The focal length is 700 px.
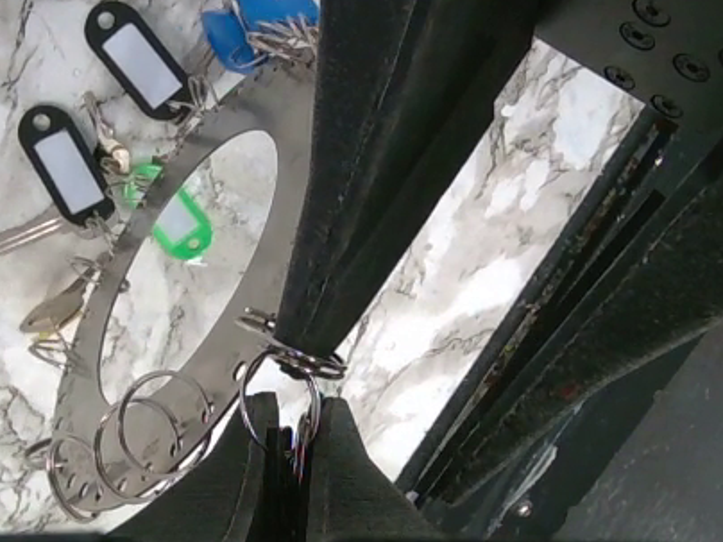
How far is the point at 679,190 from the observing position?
7.9 cm

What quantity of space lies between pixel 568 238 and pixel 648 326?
1.057ft

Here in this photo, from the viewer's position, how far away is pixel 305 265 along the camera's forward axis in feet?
0.363

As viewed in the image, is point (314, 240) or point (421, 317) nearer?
point (314, 240)

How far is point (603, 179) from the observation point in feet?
1.282

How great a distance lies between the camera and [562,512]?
19.25 inches

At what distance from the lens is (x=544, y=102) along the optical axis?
357 mm

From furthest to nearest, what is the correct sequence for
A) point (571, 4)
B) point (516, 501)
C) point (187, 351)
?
point (516, 501), point (187, 351), point (571, 4)

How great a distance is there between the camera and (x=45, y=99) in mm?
268

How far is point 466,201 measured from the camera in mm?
361

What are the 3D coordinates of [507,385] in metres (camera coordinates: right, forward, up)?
(0.021, 0.102, -0.017)

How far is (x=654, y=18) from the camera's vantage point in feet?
0.367

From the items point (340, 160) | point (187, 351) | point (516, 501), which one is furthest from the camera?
point (516, 501)

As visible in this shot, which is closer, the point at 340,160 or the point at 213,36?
the point at 340,160

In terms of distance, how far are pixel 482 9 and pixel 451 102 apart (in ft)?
0.049

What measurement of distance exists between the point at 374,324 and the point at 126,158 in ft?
0.495

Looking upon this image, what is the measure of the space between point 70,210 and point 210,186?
5.9cm

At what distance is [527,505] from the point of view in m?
0.471

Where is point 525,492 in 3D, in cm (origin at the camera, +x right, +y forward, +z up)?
(11.0, 46.5, -14.9)

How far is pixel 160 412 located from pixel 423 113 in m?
0.091

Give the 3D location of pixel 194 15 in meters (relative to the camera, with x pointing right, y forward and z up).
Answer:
(-0.065, 0.277, 0.099)

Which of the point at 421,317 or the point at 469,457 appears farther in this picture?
the point at 421,317

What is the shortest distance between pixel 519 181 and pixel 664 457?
26.9cm
